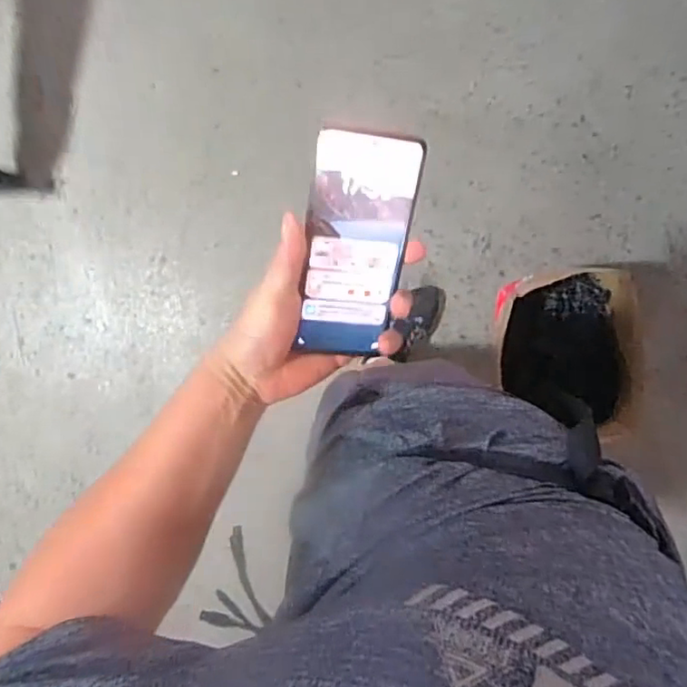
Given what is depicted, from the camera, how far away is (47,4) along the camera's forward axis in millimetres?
1382

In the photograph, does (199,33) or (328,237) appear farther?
(199,33)

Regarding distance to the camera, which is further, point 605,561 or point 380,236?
point 380,236

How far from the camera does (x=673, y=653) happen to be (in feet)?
0.929

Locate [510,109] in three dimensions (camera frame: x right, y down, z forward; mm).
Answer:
(387, -542, 1369)

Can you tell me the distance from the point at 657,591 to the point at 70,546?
1.166 ft

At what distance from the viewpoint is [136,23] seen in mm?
1377

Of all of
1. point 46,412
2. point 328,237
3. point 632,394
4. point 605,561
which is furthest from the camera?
point 46,412

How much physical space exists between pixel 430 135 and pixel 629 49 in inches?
19.35

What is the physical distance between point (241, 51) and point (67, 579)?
1.297 m

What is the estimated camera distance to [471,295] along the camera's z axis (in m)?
1.416

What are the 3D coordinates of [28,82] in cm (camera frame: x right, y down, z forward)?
(-75.0, -62.2, 140.7)

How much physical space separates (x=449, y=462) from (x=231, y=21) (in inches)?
51.20

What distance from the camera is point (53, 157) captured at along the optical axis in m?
1.414

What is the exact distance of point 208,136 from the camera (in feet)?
4.599

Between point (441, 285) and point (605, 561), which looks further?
point (441, 285)

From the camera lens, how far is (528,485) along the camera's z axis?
415 millimetres

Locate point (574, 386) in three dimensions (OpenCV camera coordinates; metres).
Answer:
(0.535, 0.100, 1.371)

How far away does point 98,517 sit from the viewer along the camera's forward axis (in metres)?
0.389

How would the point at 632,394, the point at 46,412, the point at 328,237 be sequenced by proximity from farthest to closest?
the point at 46,412 → the point at 632,394 → the point at 328,237

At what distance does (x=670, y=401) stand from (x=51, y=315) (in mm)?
1555

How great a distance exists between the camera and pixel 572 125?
1.362 meters

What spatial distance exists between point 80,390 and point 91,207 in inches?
18.00
